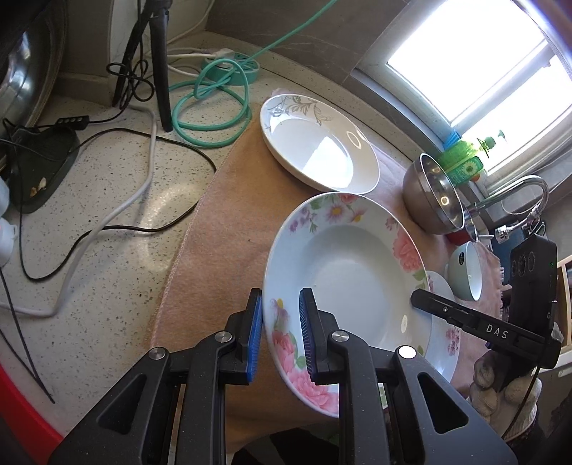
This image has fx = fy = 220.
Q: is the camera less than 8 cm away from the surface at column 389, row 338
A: no
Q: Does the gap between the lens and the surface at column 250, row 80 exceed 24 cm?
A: yes
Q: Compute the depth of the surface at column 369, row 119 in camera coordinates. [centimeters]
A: approximately 44.0 cm
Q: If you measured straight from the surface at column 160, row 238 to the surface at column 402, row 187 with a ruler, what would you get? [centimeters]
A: approximately 37.8 cm
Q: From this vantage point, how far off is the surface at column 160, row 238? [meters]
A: approximately 0.190 m
